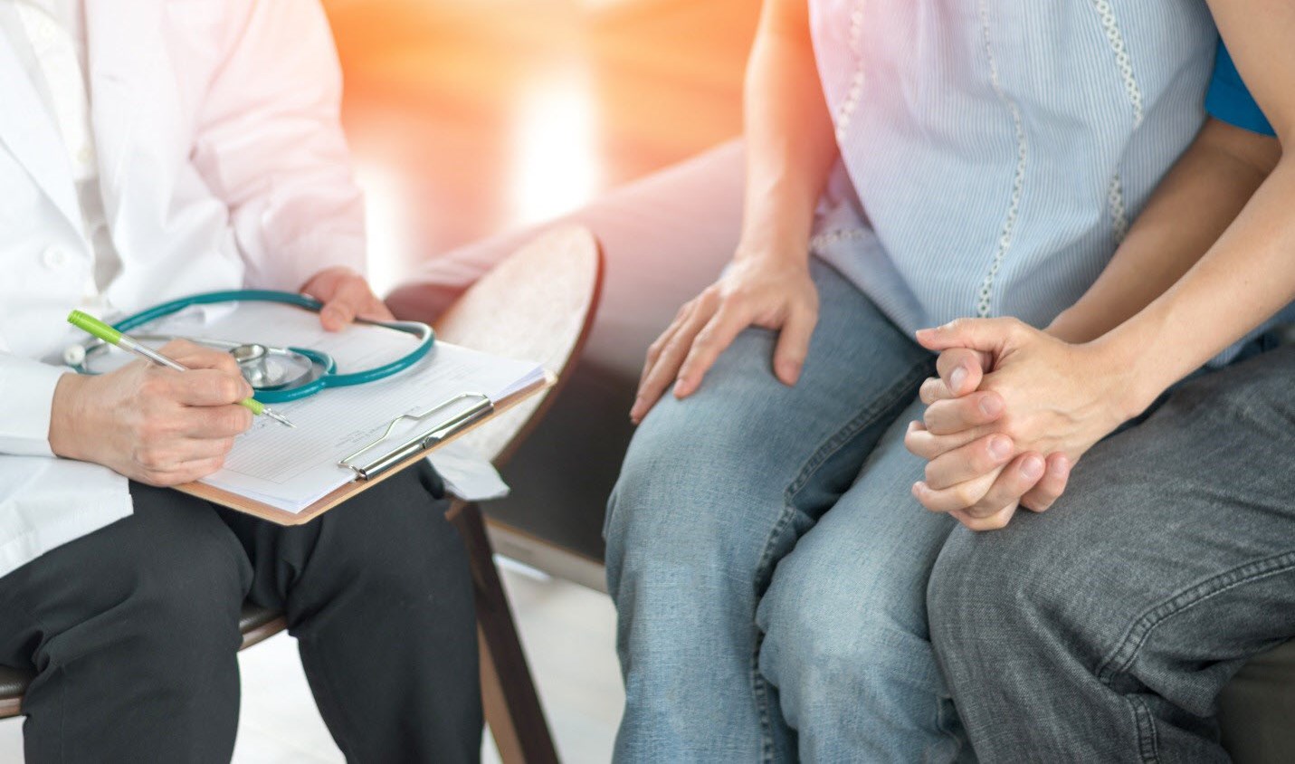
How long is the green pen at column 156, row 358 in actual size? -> 0.5 ft
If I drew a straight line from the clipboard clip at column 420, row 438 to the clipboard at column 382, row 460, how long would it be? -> 0.1 ft
